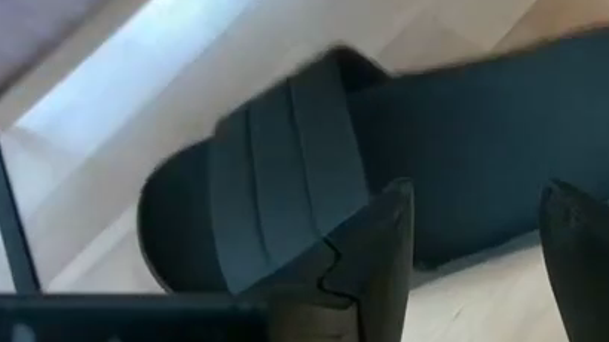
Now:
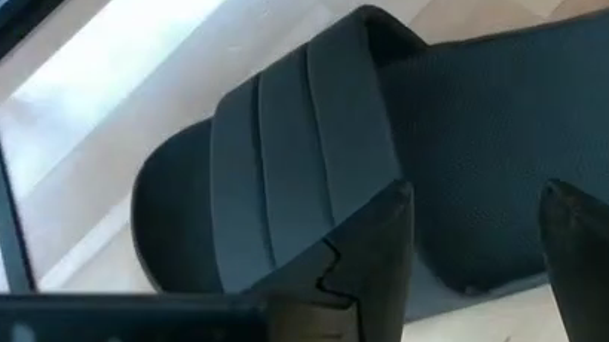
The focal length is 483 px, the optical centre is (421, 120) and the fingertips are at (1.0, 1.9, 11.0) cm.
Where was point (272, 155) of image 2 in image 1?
[263, 167]
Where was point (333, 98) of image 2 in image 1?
[312, 120]
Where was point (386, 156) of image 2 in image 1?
[356, 167]
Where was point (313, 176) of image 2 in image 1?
[297, 184]
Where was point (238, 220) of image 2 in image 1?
[235, 225]
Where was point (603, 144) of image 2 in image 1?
[529, 151]
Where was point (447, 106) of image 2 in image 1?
[405, 124]
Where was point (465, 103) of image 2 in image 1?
[419, 122]
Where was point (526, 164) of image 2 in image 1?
[468, 169]
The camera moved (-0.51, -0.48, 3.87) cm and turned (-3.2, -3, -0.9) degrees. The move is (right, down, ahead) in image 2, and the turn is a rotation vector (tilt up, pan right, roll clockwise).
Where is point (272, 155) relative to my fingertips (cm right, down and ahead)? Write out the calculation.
In image 1: (263, 167)
Lens distortion: small
Without the rotation = (263, 167) rotated by (3.2, 3, 0.9) degrees = (291, 137)
Disparity in x = 291 - 272 = 19 px
Pixels from centre = 291 - 421 = -130 px
Depth = (focal length * move right - pixels from centre * move ahead) / disparity = (483 * (-0.51) - (-130) * 3.87) / 19 = (-246.33 - (-503.1)) / 19 = 256.77 / 19 = 13.5 cm
Right of the camera = (x - centre x) * depth / focal length = (272 - 421) * 13.5 / 483 = -4.2 cm
Down from the camera = (y - centre y) * depth / focal length = (155 - 120) * 13.5 / 483 = 1.0 cm
From the fingertips = (right, down, depth) - fingertips = (-4.2, 1.0, 13.5) - (1.0, 1.9, 11.0) = (-5.2, -0.9, 2.5) cm
Between the fingers? no
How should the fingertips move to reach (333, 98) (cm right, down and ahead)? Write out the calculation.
In image 1: (312, 120)
Lens distortion: small
Without the rotation = (312, 120) rotated by (3.2, 3, 0.9) degrees = (338, 92)
Disparity in y = 92 - 98 = -6 px, too small to triangulate
Depth by eye ≈ 13.1 cm
Right of the camera = (x - centre x) * depth / focal length = (333 - 421) * 13.1 / 483 = -2.4 cm
Down from the camera = (y - centre y) * depth / focal length = (98 - 120) * 13.1 / 483 = -0.6 cm
From the fingertips = (right, down, depth) - fingertips = (-2.4, -0.6, 13.1) - (1.0, 1.9, 11.0) = (-3.4, -2.5, 2.1) cm
Between the fingers? no
